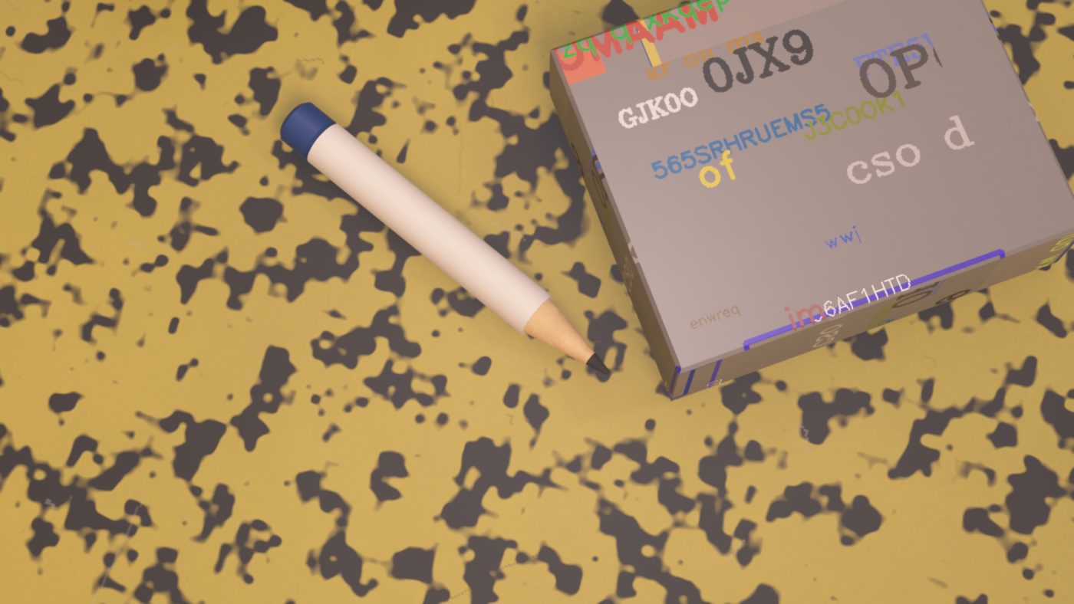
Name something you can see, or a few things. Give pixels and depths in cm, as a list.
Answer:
- pen (433, 231): 39.4 cm

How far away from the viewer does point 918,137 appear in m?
0.383

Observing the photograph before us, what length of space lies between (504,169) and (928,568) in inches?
4.85

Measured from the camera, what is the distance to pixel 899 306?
0.385 m

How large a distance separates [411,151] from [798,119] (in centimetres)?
8.5

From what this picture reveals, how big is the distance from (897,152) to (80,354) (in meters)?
0.176

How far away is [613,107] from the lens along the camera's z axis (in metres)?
0.385

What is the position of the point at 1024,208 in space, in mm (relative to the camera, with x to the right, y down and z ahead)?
(98, -19, 379)

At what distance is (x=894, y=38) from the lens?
38.9 cm

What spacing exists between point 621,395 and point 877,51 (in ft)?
0.292

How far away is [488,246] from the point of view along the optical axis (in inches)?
15.59

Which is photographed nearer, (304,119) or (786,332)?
(786,332)

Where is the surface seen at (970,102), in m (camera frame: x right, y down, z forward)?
(0.089, -0.041, 0.385)

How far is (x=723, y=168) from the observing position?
1.251ft

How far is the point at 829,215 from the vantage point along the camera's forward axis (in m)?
0.378

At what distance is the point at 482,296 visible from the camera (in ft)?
1.291
